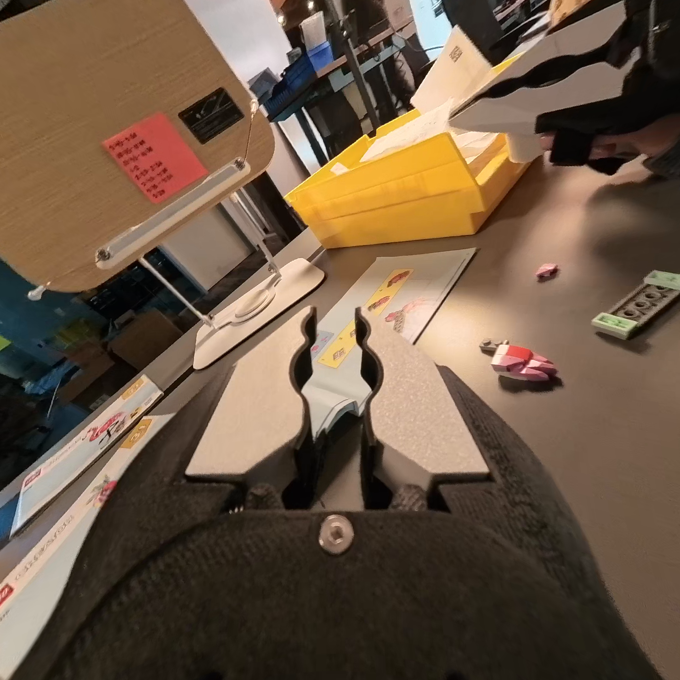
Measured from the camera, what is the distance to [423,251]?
32.5 cm

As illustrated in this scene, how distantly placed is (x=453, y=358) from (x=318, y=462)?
0.377 feet

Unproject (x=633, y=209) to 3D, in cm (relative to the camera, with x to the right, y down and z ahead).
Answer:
(22.2, -9.8, 21.5)

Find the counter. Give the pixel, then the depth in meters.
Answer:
(551, 460), 0.130 meters

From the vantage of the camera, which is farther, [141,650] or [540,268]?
[540,268]

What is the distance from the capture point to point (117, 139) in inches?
12.85

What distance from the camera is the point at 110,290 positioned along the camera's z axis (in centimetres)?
425.6

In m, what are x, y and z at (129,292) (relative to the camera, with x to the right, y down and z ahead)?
(-3.027, -0.679, 4.095)

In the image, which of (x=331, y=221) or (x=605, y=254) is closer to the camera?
(x=605, y=254)

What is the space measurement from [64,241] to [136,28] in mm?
256

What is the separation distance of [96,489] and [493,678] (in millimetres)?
388

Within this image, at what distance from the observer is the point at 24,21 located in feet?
0.956

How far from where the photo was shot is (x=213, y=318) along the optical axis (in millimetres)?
447

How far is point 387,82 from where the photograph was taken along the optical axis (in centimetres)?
249.2

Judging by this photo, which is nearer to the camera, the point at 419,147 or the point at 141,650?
the point at 141,650

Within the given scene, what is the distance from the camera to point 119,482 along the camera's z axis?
0.062 meters

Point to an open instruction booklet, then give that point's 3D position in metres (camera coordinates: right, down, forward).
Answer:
(415,290), at (0.073, -0.047, 0.275)

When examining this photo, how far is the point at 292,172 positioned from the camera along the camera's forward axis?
189.58 inches

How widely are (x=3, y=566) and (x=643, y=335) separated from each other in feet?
1.811
